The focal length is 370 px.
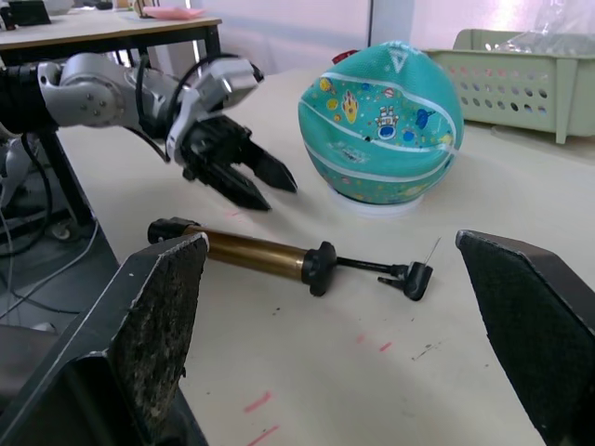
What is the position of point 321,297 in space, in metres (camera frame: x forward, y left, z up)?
(0.299, -0.018, -0.064)

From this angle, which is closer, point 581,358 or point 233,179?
point 581,358

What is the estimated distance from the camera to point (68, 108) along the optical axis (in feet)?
1.081

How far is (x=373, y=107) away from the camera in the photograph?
0.375 meters

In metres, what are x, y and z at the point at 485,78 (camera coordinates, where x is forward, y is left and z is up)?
(0.522, -0.272, 0.207)

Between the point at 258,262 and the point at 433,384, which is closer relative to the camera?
the point at 433,384

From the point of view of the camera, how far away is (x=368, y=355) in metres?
0.256

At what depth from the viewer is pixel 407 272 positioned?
0.295 m

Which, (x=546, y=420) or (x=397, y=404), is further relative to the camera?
(x=397, y=404)

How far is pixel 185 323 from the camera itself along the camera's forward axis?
8.3 cm

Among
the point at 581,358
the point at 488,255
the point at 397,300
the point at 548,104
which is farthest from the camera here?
the point at 548,104

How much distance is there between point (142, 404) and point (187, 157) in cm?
28.5

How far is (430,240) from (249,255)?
0.575 ft

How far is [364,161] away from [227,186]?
0.130 meters

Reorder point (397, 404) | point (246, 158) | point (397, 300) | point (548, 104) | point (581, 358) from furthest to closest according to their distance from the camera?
point (548, 104) → point (246, 158) → point (397, 300) → point (397, 404) → point (581, 358)

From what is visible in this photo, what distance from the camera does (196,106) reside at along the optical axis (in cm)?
31.6

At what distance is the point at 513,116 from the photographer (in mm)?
520

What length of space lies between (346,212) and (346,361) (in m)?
0.181

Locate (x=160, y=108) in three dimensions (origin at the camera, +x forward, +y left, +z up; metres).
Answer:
(0.343, 0.133, 0.107)

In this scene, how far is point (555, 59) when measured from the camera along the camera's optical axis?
461mm

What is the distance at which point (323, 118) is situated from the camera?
1.269 ft

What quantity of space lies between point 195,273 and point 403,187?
28.3 centimetres
